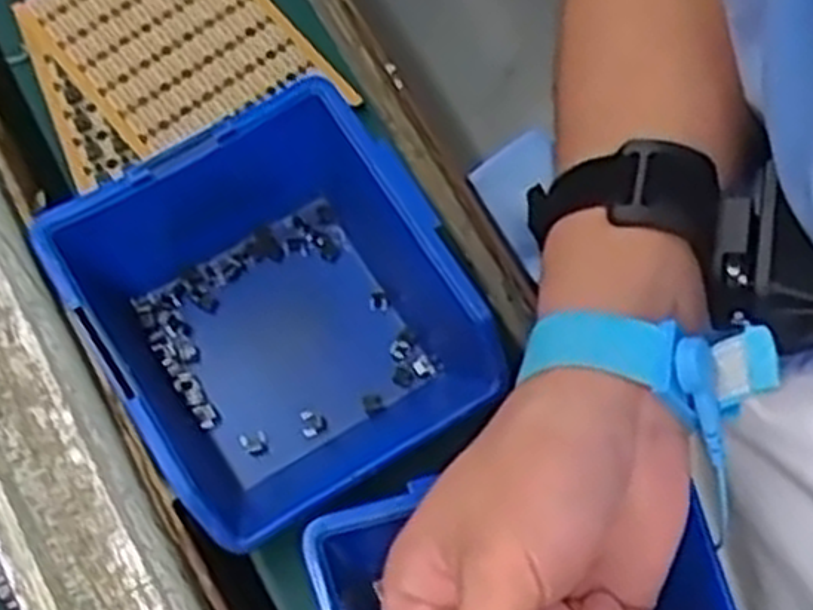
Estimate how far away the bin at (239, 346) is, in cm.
41.4
